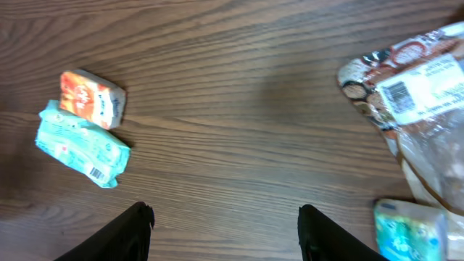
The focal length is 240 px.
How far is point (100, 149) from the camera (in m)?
0.296
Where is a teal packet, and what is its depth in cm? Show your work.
Position in the image: (73, 140)
Opposite edges: (41, 120), (123, 171)
Span in pixels = sqrt((123 - 41)^2 + (171 - 120)^2) = 97 px
True span: about 11.6 cm
Depth = focal length * true span / span in pixels = 240 * 11.6 / 97 = 28.7 cm
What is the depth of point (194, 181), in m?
0.297
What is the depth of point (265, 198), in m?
0.276
